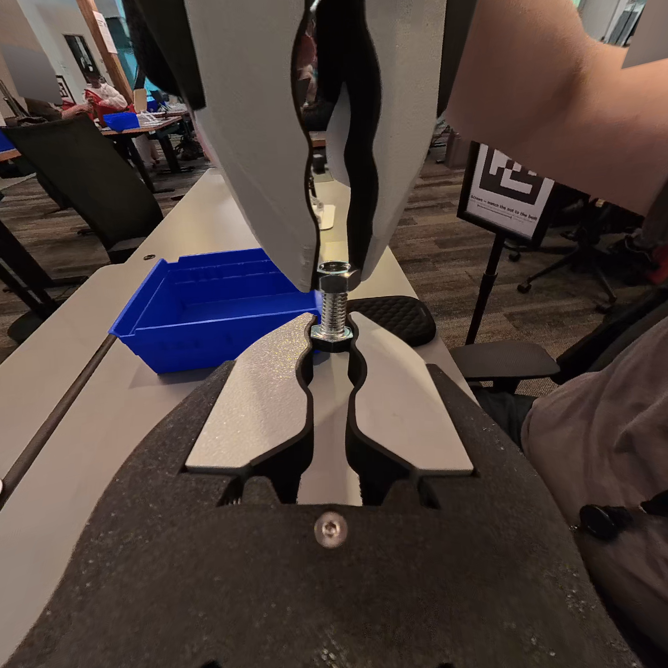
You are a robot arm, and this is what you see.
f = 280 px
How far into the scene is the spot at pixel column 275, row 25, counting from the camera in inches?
2.5 in.
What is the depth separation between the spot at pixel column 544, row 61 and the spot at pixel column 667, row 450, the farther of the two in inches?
2.1 in.
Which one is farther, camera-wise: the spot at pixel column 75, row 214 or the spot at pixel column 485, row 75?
The spot at pixel column 75, row 214.
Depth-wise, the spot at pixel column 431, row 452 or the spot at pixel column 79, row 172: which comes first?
The spot at pixel column 431, row 452.
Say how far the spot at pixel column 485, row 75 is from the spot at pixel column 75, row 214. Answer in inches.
179.1 in.
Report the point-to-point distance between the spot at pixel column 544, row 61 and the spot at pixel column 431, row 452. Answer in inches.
11.9 in.
